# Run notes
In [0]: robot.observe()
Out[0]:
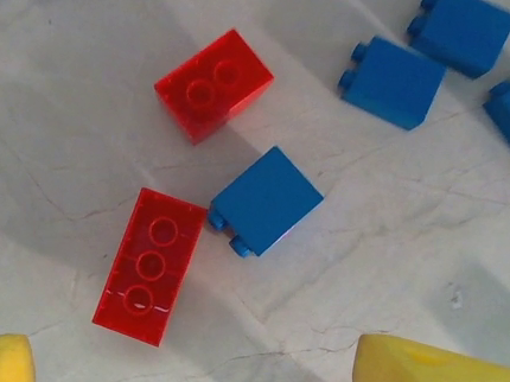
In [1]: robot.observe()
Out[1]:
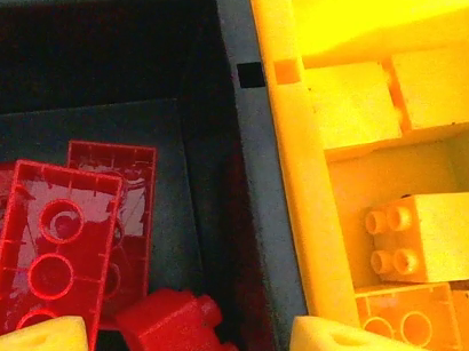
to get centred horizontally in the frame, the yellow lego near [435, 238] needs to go left.
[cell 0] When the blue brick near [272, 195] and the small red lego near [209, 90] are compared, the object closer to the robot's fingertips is the blue brick.
